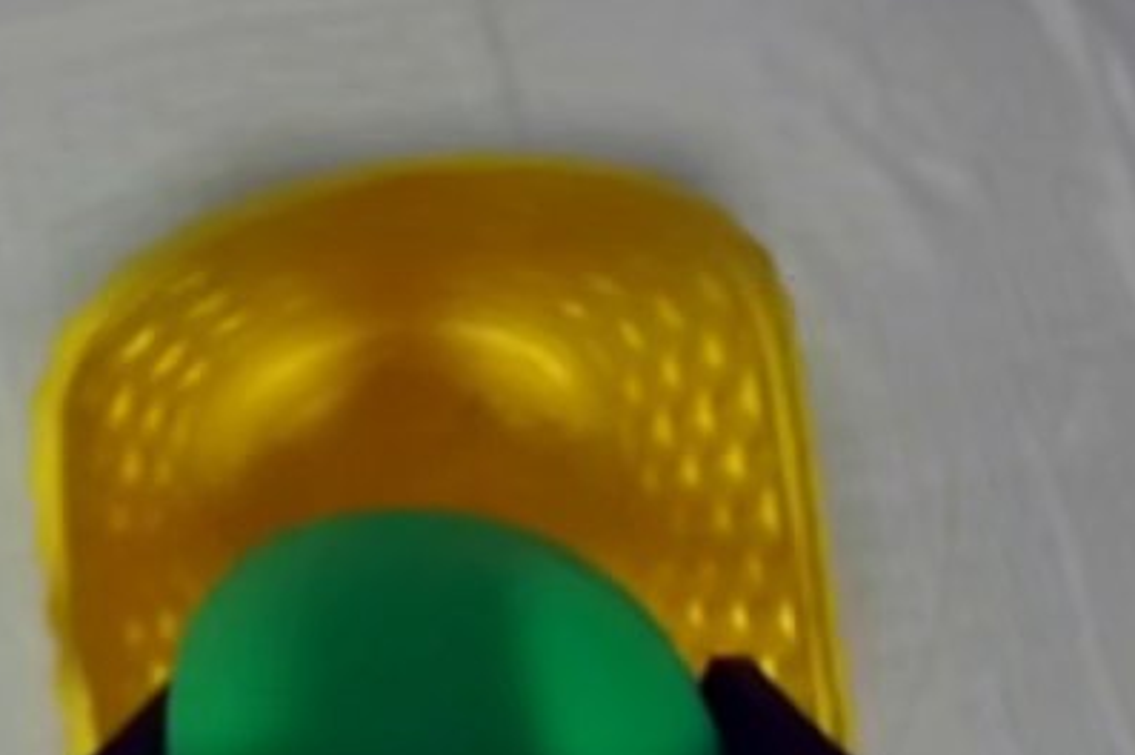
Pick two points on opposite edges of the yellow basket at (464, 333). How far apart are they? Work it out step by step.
Actual size ≈ 18.0 cm
Edges: (38, 464), (809, 444)
Apparent size = sqrt((809 - 38)^2 + (464 - 444)^2) = 771 px
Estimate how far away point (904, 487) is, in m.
0.369
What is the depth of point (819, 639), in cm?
26.6
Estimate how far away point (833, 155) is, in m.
0.373
